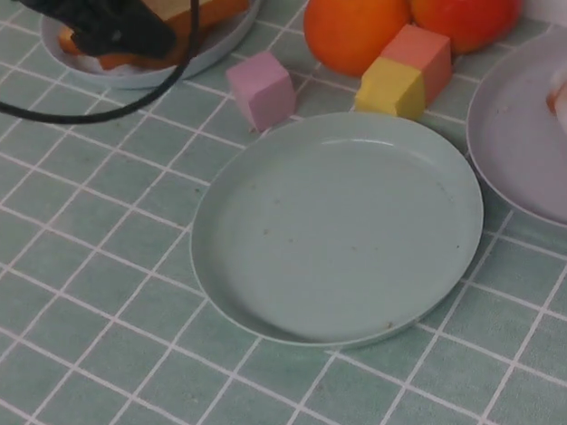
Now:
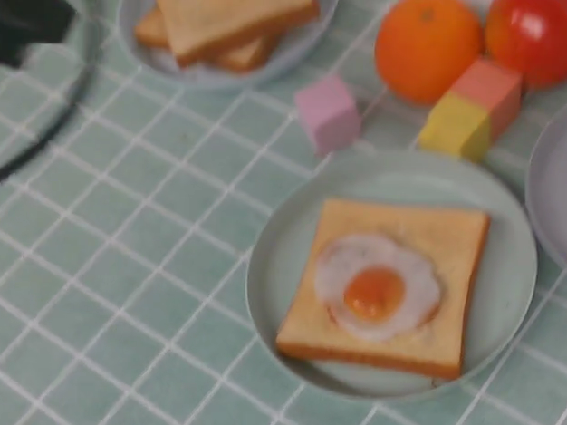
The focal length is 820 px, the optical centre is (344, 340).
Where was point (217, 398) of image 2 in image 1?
[168, 364]
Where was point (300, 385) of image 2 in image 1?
[254, 342]
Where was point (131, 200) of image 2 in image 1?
[66, 188]
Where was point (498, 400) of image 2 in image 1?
[457, 337]
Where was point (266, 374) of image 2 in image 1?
[217, 336]
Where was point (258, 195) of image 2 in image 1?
[196, 172]
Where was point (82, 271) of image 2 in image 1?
[18, 258]
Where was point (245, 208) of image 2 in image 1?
[184, 184]
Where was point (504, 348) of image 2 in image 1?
[457, 288]
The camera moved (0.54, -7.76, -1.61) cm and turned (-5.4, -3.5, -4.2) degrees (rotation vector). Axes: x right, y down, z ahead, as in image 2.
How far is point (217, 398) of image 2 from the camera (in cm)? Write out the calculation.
Match in image 1: (168, 364)
Lens distortion: small
With the camera's turn undone = (168, 364) rotated by (5.4, 3.5, 4.2) degrees = (221, 276)
Shift in y = 276 − 398 = -122 px
Pixels from centre = 276 − 340 = -64 px
Depth = (focal length × move down − pixels from centre × move ahead) ÷ shift = (820 × (-7.76) − (-64) × (-1.61)) ÷ (-122) = (-6363.2 − 103.04) ÷ (-122) = -6466.24 ÷ (-122) = 53.0 cm
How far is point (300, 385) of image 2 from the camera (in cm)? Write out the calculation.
Match in image 1: (254, 342)
Lens distortion: small
With the camera's turn undone = (254, 342) rotated by (5.4, 3.5, 4.2) degrees = (307, 260)
Shift in y = 260 − 385 = -125 px
Pixels from centre = 260 − 340 = -80 px
Depth = (focal length × move down − pixels from centre × move ahead) ÷ shift = (820 × (-7.76) − (-80) × (-1.61)) ÷ (-125) = (-6363.2 − 128.8) ÷ (-125) = -6492 ÷ (-125) = 51.9 cm
